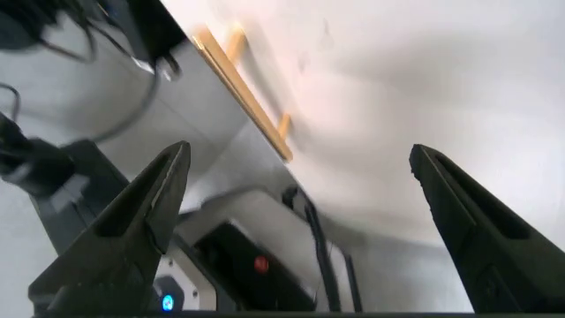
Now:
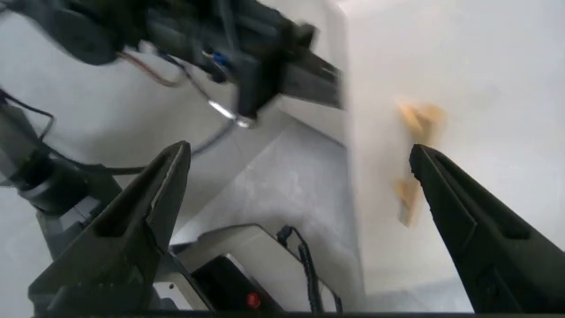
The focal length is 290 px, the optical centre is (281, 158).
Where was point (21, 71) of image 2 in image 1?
out of view
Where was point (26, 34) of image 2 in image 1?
out of view
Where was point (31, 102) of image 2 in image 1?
out of view
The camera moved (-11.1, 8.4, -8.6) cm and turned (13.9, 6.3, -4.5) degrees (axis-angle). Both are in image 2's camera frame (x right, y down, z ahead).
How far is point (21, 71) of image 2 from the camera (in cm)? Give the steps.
In image 1: out of view, so can't triangulate
Depth by eye ≈ 54.7 cm
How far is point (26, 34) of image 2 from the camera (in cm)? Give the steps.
In image 1: out of view, so can't triangulate
Depth by eye ≈ 52.8 cm
